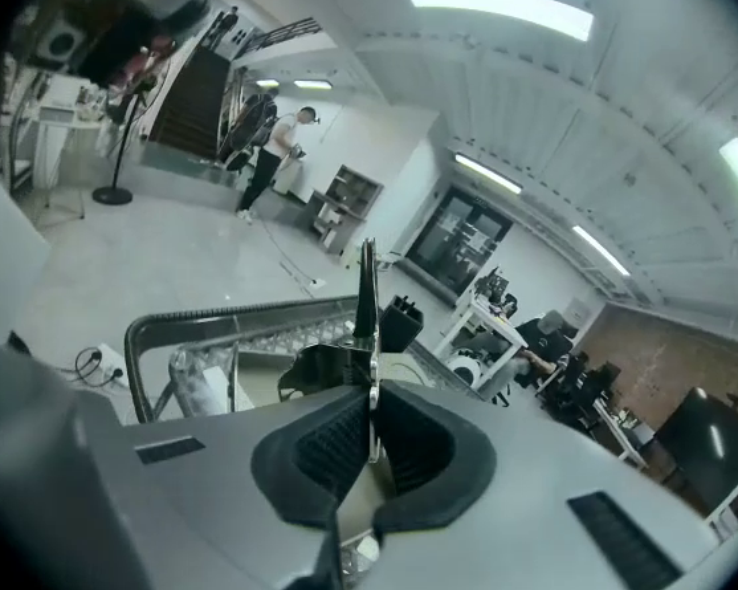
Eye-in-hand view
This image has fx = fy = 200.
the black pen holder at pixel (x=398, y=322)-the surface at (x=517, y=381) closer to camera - The black pen holder at pixel (x=398, y=322)
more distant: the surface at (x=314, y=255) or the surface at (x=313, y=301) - The surface at (x=314, y=255)
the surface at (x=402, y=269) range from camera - 4.91 m
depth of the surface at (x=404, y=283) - 4.07 m
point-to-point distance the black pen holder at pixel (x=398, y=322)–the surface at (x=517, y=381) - 1.89 m
